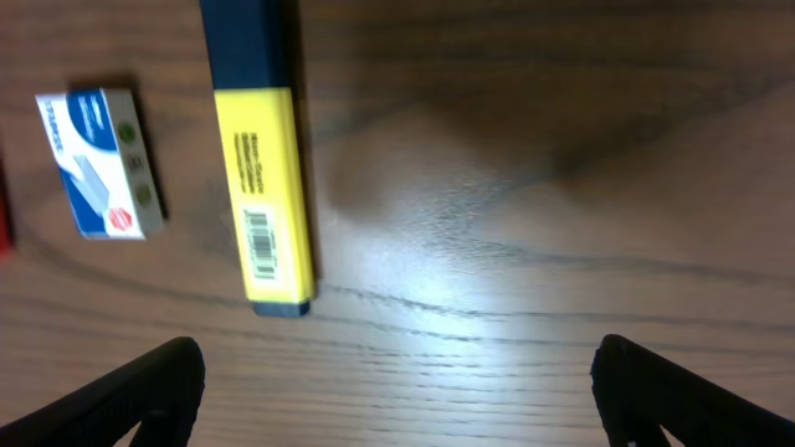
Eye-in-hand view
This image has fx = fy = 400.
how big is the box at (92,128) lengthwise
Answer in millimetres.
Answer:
52 millimetres
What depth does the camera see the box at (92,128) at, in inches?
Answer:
5.4 inches
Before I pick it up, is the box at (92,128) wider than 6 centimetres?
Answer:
no
